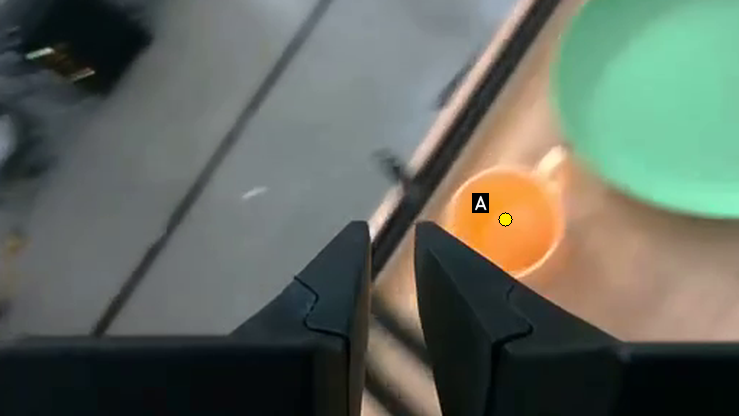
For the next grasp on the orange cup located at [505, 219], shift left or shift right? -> right
